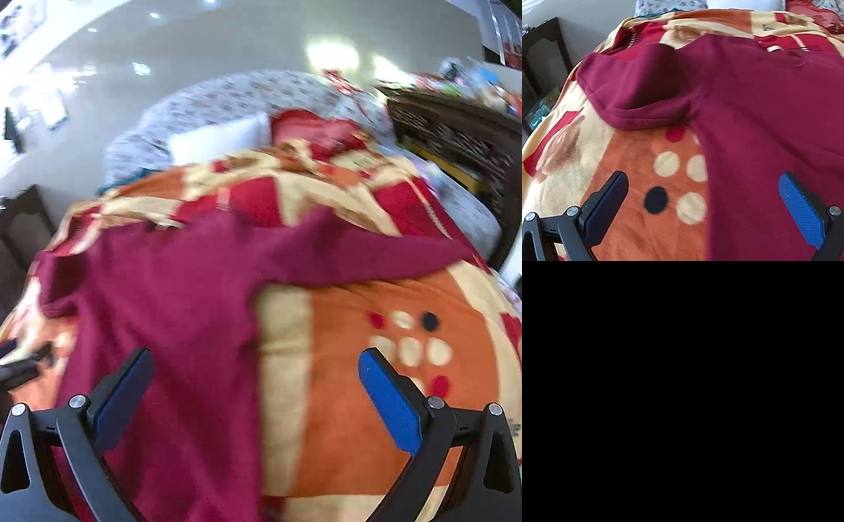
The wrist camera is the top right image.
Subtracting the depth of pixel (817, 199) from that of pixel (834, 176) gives 8cm.
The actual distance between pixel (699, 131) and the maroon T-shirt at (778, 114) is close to 11cm.
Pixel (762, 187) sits 17cm from the camera.
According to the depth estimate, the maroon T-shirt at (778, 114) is 22cm from the camera.
